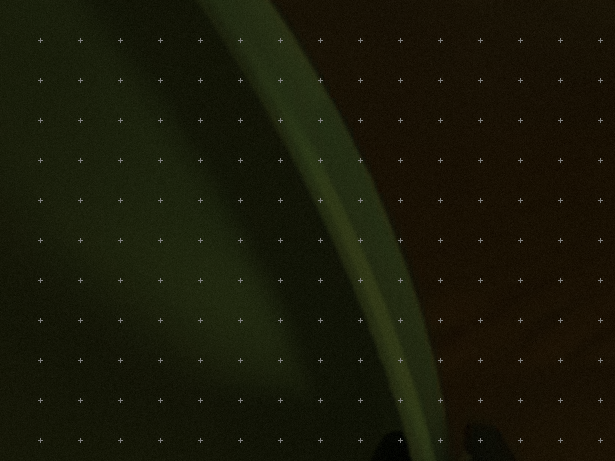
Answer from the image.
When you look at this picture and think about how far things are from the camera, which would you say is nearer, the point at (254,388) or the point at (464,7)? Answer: the point at (254,388)
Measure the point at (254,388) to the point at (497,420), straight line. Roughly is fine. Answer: 0.40 metres
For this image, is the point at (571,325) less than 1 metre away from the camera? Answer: yep
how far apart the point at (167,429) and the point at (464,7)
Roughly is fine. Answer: 0.53 metres
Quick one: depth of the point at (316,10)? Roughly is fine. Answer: 0.53 metres
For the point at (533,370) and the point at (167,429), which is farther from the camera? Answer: the point at (533,370)
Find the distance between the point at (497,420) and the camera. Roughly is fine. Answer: 0.49 metres
